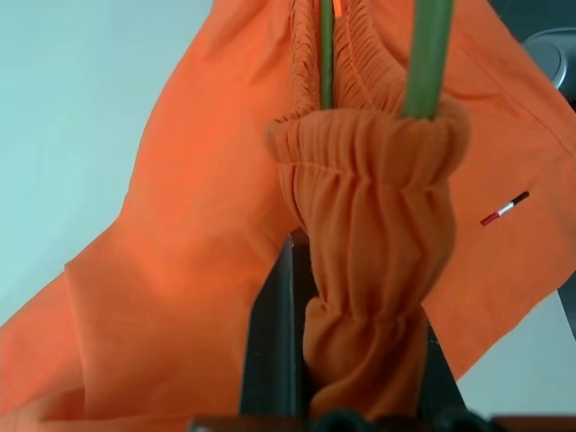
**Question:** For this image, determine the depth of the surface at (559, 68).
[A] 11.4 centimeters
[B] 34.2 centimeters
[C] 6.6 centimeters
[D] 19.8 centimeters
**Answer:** B

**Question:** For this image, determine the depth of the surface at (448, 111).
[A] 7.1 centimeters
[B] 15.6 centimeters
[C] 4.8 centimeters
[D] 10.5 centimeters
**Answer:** A

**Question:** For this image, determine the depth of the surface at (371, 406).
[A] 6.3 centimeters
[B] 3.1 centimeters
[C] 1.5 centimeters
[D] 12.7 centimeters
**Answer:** A

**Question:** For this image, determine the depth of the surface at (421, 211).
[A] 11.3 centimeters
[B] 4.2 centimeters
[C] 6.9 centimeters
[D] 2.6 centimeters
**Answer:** C

